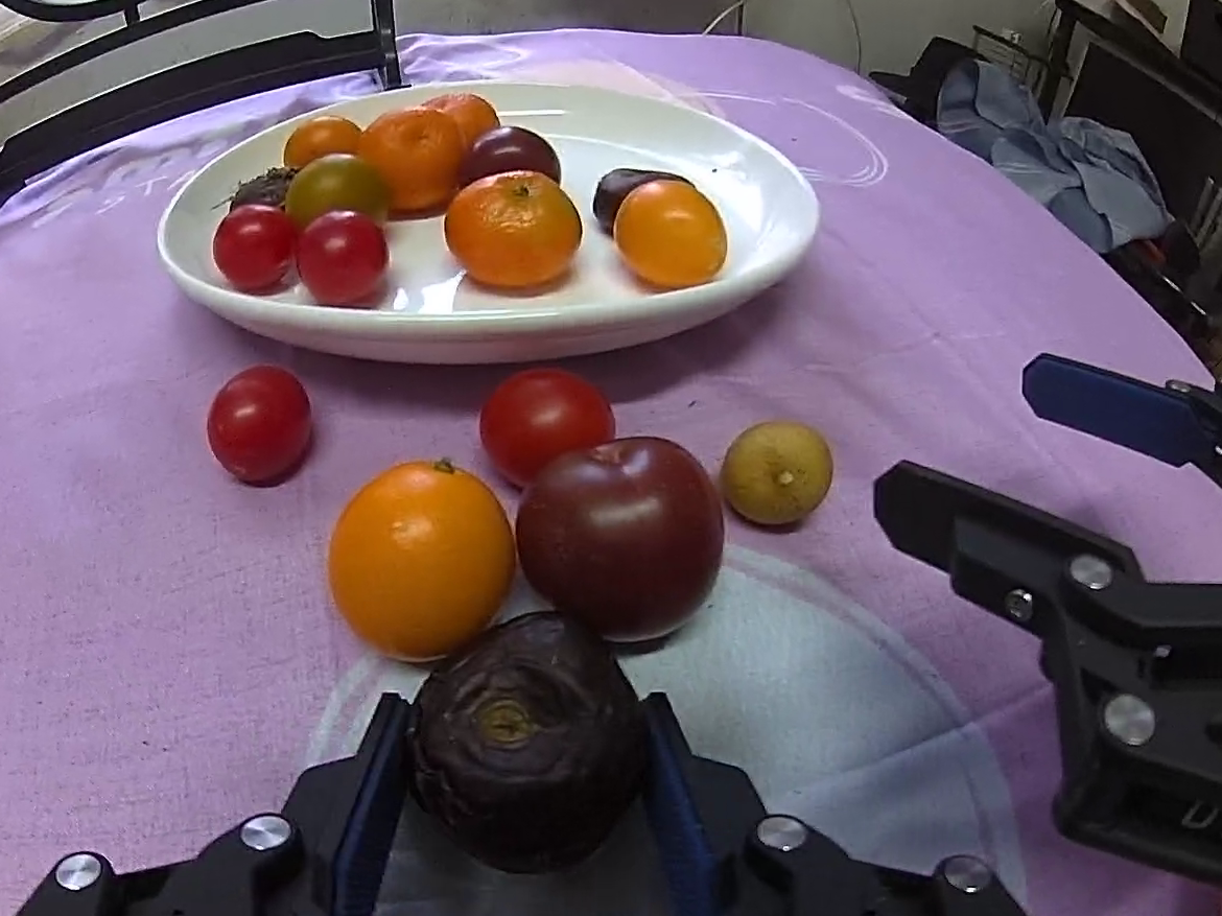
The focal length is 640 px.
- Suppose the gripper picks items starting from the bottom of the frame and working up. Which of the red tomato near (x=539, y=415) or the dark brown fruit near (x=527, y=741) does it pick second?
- The red tomato
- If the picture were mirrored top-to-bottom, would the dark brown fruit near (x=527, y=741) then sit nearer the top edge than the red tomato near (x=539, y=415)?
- Yes
